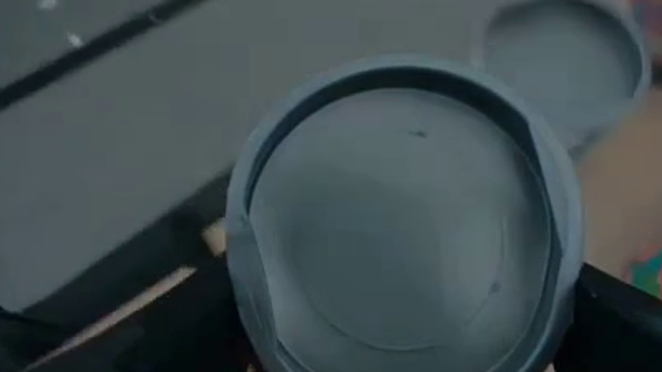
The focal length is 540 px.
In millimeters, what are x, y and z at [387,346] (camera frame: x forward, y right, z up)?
(94, 10, -28)

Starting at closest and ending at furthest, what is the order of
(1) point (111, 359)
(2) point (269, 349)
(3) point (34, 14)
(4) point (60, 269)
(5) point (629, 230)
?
(1) point (111, 359) < (2) point (269, 349) < (5) point (629, 230) < (4) point (60, 269) < (3) point (34, 14)

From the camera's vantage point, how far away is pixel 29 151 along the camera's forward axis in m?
1.40

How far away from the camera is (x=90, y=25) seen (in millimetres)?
1558

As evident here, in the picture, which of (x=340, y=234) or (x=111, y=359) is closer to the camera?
(x=111, y=359)

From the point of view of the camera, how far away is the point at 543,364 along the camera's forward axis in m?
0.09

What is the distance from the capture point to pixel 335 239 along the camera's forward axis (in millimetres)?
98

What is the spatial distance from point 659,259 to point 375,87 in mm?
152

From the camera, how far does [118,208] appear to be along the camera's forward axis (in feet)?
4.30

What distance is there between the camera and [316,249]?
0.321 ft

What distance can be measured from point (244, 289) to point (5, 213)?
1467mm

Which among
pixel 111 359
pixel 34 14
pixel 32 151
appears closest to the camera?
pixel 111 359

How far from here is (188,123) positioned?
1.39 metres

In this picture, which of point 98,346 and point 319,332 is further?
point 319,332

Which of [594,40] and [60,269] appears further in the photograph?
[60,269]

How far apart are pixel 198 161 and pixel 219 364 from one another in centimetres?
129.9

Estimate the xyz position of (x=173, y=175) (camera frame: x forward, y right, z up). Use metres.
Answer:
(1.333, -0.382, 0.026)

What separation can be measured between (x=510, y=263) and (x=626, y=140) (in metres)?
0.19

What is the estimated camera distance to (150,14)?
1.55 m

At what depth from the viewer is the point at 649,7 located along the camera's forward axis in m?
0.23

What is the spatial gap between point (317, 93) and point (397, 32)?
4.635 feet

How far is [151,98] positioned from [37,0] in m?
0.52

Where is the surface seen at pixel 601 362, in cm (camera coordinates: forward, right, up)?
(8.0, 4.2, -2.7)
